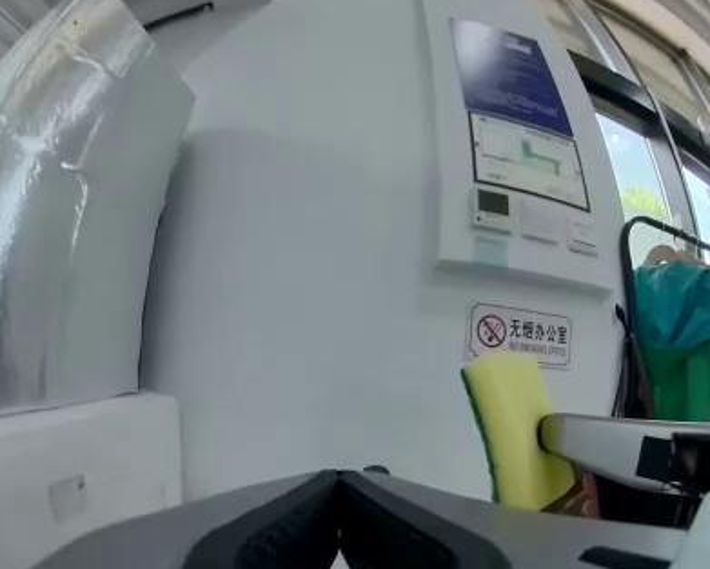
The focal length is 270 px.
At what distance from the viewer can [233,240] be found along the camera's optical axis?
57.1 centimetres

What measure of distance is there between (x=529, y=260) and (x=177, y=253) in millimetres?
754

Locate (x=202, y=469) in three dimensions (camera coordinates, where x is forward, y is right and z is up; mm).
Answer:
(431, -316, -373)

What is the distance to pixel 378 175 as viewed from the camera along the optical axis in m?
0.617

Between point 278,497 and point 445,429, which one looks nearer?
point 278,497

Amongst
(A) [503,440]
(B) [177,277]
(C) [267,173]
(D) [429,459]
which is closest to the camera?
(A) [503,440]

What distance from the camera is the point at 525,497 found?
0.118 metres

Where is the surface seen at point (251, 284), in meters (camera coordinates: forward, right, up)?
(0.545, -0.212, 0.004)

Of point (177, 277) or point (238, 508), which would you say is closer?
point (238, 508)

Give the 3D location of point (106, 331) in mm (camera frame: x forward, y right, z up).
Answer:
(353, -415, -61)

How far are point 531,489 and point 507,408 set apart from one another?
0.053 metres

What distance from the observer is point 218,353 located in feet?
1.654

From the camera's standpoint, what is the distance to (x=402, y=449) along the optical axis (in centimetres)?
46.1

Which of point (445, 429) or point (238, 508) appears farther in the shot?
point (445, 429)

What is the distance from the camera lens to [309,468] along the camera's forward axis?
1.460ft

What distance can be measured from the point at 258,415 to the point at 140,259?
38.5 centimetres

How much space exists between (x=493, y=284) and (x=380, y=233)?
10.16 inches

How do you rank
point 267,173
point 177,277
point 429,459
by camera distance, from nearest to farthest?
point 429,459 → point 177,277 → point 267,173

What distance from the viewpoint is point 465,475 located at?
1.464 ft

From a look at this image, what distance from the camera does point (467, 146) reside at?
587mm

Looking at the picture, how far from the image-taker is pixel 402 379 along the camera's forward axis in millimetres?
500

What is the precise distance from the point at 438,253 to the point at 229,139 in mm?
588

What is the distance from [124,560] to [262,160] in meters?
0.719
